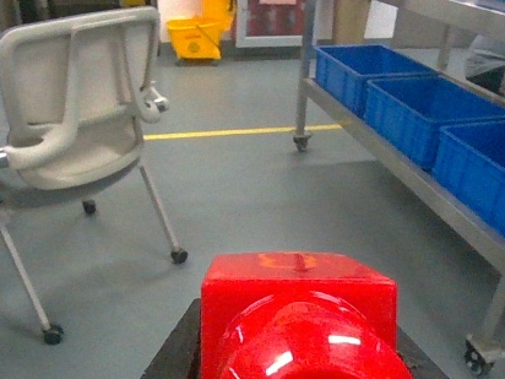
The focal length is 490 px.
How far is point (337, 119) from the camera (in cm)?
203.4
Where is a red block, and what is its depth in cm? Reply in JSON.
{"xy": [303, 361], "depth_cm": 6.1}
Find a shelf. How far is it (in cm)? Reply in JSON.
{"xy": [450, 20], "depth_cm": 132.5}
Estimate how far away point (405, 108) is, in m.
1.605
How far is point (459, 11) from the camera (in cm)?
129.0
